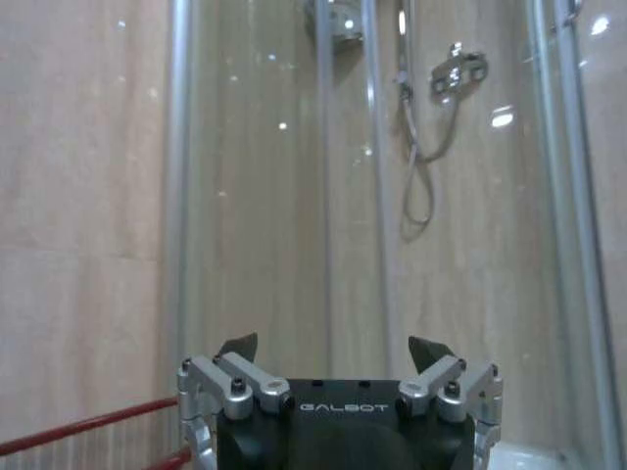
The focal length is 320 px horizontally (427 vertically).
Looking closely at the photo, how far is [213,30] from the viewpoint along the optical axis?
74.4cm

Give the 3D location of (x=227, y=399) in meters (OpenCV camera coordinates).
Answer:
(-0.036, 0.049, 0.128)

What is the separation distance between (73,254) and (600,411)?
3.460 ft

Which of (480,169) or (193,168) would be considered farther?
(480,169)

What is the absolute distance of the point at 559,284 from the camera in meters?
1.032

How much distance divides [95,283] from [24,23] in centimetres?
33.7

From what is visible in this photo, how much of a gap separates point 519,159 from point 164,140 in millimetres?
1137

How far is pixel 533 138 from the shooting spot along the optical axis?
1.113m

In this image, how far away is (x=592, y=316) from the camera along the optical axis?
0.698m

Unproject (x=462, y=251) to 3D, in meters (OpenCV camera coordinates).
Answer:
(0.536, 0.043, 1.181)

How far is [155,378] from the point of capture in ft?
2.157

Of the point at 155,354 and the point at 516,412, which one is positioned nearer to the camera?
the point at 155,354

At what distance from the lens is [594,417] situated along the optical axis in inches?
25.40

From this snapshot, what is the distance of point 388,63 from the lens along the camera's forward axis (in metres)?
1.390

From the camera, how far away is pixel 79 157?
0.572 metres

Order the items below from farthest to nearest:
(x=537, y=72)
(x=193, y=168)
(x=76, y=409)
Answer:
1. (x=537, y=72)
2. (x=193, y=168)
3. (x=76, y=409)

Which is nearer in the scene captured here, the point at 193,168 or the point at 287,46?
the point at 287,46

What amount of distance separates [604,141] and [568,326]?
1.525 ft

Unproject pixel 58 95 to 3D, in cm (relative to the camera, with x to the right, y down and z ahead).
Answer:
(-45.1, -18.2, 55.2)

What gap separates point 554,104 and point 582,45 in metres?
0.173

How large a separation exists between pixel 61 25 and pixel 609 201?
4.810ft

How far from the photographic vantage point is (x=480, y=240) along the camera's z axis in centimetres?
115.8

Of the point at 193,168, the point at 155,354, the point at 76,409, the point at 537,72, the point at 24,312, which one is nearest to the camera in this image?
the point at 24,312
